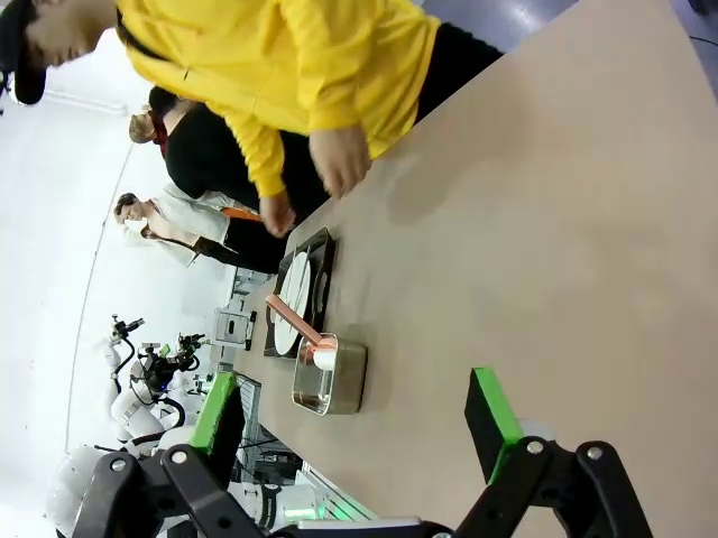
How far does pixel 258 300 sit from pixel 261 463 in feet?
3.482

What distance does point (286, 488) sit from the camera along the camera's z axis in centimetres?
98.1

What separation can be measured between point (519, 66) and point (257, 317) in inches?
93.58

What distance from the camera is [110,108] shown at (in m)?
4.278

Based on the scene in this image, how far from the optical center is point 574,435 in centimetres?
27.0

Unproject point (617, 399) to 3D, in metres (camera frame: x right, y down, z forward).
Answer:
(0.187, 0.090, 0.246)

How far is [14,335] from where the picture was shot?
3445 millimetres

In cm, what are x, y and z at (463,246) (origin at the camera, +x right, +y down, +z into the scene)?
(12.0, -3.5, 46.2)

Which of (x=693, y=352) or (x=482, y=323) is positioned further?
(x=482, y=323)

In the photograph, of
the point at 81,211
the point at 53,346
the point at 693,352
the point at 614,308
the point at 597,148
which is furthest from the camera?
the point at 81,211

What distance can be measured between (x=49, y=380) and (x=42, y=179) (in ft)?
7.888

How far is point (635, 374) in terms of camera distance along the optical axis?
238mm

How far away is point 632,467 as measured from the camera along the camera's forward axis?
8.52 inches

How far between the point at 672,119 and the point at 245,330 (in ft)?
8.882

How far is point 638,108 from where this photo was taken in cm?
26.9

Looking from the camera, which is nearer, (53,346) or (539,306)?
(539,306)

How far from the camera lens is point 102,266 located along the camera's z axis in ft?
13.344

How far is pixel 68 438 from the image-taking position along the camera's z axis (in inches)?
140.78

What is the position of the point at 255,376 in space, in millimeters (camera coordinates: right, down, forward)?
(-614, 583, 2285)

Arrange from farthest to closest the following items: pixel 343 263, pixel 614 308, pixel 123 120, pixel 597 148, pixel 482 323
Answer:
pixel 123 120
pixel 343 263
pixel 482 323
pixel 597 148
pixel 614 308

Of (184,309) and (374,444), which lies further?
(184,309)

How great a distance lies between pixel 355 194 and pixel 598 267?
59.8cm

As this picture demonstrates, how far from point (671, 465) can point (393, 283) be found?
1.467 ft
